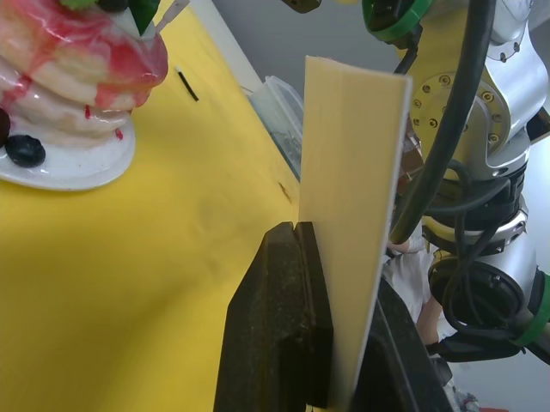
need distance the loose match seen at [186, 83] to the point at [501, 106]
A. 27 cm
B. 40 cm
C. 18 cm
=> A.
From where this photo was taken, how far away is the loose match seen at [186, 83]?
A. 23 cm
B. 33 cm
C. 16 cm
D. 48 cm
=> B.
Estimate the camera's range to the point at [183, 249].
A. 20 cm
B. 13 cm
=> A.
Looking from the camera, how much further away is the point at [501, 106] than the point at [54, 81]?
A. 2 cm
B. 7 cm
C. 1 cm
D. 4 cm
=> D.
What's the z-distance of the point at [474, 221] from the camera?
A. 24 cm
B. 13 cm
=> A.
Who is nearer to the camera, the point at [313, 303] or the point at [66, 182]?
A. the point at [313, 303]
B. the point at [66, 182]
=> A.
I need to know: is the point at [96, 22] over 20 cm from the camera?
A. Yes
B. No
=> B.
